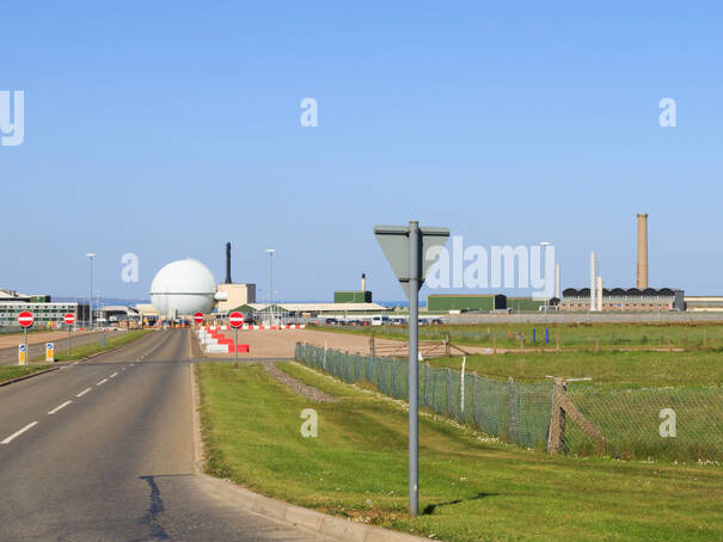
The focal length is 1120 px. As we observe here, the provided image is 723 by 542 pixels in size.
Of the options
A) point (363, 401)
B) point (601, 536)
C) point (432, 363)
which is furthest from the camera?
point (432, 363)

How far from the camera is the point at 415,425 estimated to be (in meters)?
11.9

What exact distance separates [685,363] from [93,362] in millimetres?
29469

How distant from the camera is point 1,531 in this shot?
12.3 m

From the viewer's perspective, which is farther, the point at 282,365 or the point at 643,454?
the point at 282,365

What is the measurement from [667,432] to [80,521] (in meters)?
11.9

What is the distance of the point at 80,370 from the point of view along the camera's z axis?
48807 mm

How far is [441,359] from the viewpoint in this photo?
2041 inches

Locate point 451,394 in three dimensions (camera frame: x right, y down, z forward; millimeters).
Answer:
(2072, 2858, 25636)

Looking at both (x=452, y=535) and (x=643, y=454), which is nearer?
(x=452, y=535)

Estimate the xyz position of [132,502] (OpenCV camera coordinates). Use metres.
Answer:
(-2.84, 2.89, 14.24)

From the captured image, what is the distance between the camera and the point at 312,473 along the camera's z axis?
51.3 feet

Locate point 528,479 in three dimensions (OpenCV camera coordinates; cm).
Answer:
(228, 285, 1503)

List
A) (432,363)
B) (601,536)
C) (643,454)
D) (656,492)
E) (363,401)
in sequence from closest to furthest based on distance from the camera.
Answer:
(601,536)
(656,492)
(643,454)
(363,401)
(432,363)

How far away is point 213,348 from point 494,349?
20.6 m

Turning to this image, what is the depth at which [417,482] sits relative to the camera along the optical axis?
40.8ft

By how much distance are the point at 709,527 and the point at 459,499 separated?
10.4ft

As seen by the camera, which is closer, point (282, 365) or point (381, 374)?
point (381, 374)

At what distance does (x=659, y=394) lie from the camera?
89.7 feet

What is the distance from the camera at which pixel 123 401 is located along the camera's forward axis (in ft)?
103

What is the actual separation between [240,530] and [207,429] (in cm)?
1014

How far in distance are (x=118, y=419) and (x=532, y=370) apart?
20.8 m

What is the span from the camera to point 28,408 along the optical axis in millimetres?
29106
